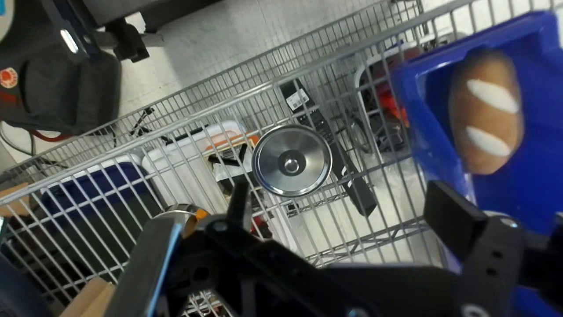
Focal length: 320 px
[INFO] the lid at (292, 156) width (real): 9.9 cm
